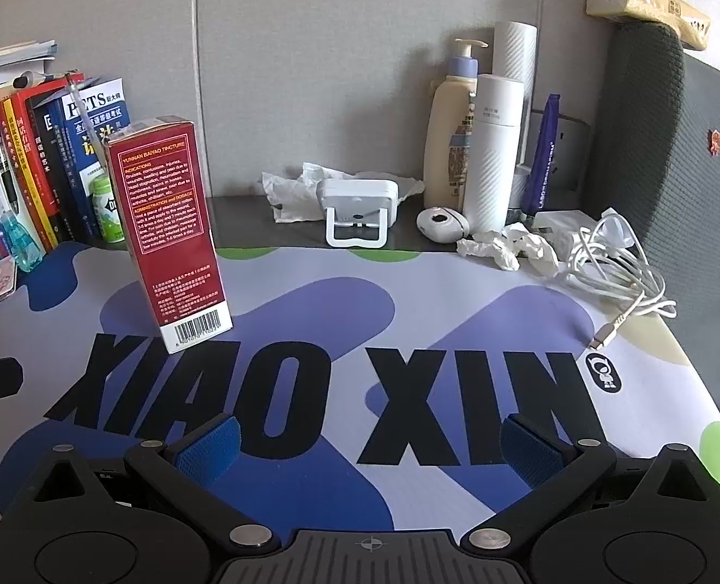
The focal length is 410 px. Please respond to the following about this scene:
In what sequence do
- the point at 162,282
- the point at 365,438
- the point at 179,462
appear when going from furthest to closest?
1. the point at 162,282
2. the point at 365,438
3. the point at 179,462

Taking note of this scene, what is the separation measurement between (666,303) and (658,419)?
0.126 metres

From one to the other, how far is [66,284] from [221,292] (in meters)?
0.218

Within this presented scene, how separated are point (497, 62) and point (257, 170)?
12.22 inches

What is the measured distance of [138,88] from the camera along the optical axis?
16.38 inches

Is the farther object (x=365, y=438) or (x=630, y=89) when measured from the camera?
(x=630, y=89)

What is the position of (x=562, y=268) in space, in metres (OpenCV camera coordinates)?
(0.176, -0.023, 0.322)

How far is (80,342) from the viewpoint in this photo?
0.263 metres

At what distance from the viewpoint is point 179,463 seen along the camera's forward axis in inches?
3.37

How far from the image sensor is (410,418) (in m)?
0.213

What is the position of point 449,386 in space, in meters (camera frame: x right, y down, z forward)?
(0.053, 0.056, 0.232)

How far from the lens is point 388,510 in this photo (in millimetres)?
168

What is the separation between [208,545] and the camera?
0.173ft

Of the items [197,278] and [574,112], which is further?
[574,112]

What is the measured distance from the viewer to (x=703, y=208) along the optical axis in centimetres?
32.1

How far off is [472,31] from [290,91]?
21.8 cm

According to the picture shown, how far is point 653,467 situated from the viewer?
63mm

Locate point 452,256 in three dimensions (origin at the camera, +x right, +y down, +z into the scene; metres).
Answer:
(0.083, -0.033, 0.360)

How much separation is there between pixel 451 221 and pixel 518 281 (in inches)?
3.54

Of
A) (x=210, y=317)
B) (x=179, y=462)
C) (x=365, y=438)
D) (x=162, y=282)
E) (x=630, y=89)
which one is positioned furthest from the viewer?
(x=630, y=89)

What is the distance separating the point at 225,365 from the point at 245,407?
0.128 ft

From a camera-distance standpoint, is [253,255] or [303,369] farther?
[253,255]

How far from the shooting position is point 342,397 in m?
0.225
